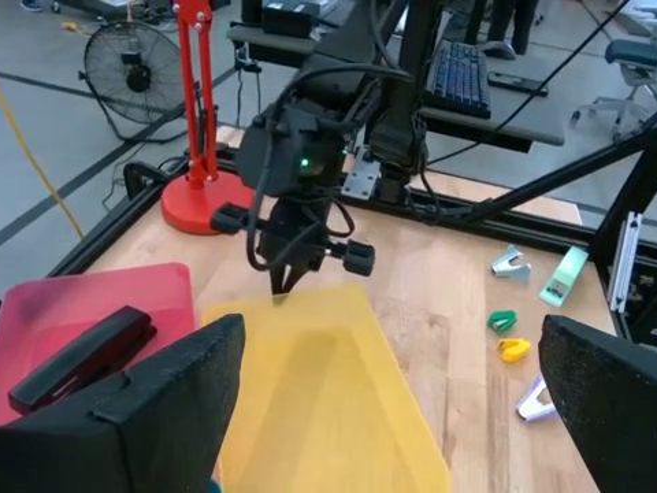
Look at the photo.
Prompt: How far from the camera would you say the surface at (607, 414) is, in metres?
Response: Around 0.080 metres.

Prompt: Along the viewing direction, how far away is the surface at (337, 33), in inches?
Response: I'd say 16.9 inches.

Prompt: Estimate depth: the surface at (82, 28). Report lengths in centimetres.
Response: The depth is 399.6 centimetres.

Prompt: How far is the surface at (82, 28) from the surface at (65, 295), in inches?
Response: My estimate is 173.8 inches.

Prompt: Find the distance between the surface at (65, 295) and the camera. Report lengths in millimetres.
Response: 520 millimetres.

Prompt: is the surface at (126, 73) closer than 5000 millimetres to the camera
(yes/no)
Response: yes

